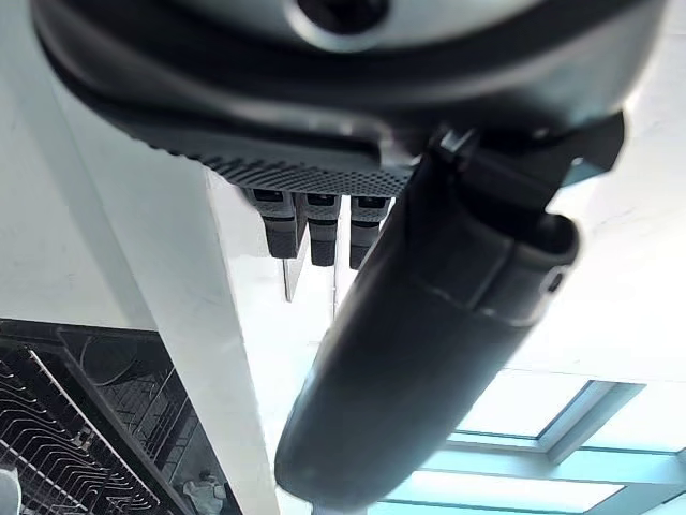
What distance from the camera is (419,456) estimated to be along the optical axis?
6.5 centimetres

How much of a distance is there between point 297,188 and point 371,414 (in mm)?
60

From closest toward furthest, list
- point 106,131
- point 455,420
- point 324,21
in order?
point 324,21 < point 455,420 < point 106,131

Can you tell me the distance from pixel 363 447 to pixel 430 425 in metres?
0.015

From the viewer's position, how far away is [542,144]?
5.1cm

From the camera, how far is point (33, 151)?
14.9 centimetres

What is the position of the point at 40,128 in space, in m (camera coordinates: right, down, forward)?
(-0.138, -0.062, 0.140)

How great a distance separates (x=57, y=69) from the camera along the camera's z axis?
48 millimetres

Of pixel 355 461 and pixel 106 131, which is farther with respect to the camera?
pixel 106 131

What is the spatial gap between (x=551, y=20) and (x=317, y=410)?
0.242ft

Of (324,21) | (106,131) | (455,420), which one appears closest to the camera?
(324,21)

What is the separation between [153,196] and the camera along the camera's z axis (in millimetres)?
149

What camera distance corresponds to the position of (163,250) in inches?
6.73

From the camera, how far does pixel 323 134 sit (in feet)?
0.167

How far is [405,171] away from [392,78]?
19mm

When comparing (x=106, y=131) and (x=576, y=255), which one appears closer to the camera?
(x=576, y=255)

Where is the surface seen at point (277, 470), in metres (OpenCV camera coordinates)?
(-0.020, 0.051, 0.082)

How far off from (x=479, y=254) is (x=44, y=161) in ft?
0.672

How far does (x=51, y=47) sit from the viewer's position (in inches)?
1.73

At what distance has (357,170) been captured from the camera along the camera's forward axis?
0.063m

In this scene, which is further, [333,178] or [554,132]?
[333,178]

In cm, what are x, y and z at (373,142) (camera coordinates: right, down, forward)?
(0.3, -2.1, 5.3)
